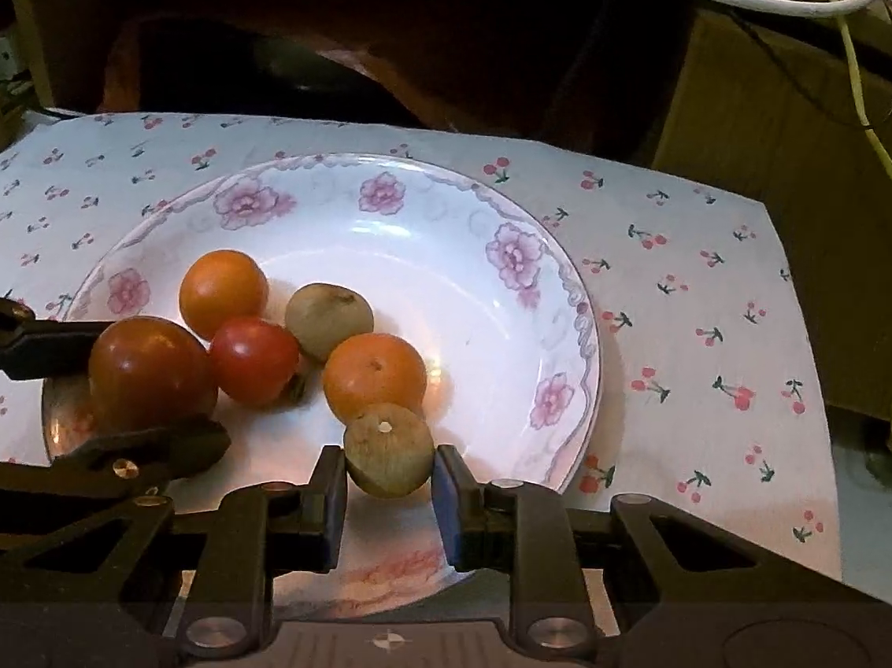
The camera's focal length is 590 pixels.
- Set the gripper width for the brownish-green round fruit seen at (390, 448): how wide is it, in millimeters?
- 22 mm
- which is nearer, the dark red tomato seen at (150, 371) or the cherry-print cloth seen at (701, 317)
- the dark red tomato
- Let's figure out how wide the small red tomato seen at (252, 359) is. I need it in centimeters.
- 2.9 cm
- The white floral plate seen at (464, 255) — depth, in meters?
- 0.221 m
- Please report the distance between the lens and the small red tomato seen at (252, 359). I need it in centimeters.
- 17.6 cm
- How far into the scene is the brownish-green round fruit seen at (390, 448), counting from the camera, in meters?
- 0.138 m
